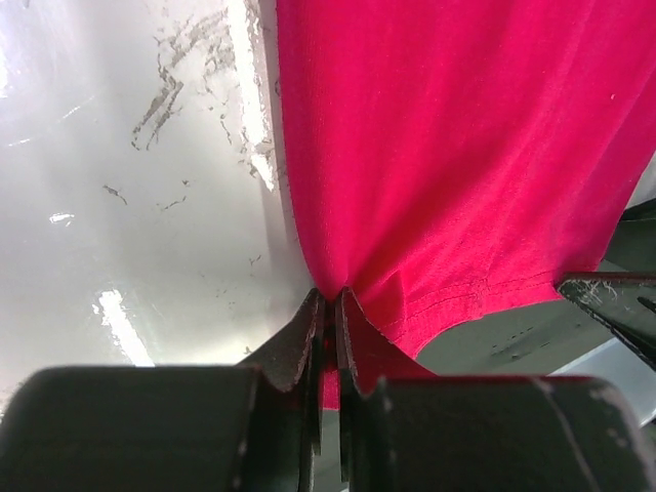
Give me the range from the camera to pixel (115, 467). Report lengths in mm. Digits only.
29
Where along the depth axis is pixel (303, 130), counting from the camera, in mm? Digits only.
109
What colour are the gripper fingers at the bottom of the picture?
Black
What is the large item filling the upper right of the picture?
It is a piece of red fabric, possibly a garment.
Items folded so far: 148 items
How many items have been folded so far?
148 items
What's the depth to the cloth @ (451, 154), in mm? Digits only.
139
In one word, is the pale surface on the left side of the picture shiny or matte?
Shiny
I'd like the distance from the camera to pixel (302, 240). Report lengths in mm. Digits only.
131
